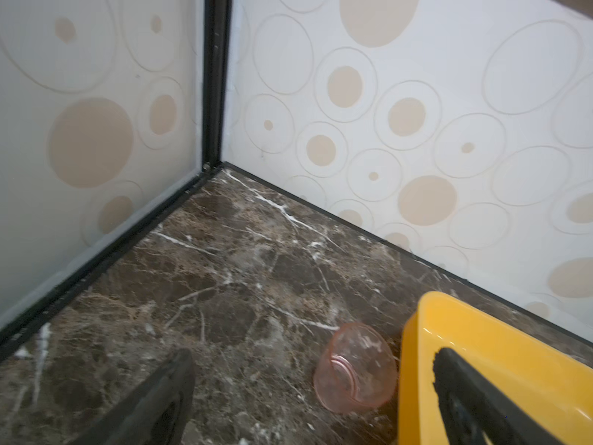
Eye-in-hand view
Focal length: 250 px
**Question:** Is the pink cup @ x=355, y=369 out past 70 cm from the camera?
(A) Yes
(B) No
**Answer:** B

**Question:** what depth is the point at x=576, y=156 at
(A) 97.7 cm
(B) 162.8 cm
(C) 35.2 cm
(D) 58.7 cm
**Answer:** C

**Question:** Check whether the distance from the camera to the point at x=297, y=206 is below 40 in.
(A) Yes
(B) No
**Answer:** A

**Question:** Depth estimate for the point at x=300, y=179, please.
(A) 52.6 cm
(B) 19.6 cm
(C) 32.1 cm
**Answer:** A

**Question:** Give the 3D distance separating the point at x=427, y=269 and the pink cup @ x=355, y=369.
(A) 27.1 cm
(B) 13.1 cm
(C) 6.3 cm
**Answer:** A

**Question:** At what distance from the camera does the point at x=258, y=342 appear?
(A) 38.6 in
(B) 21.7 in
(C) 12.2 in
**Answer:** C

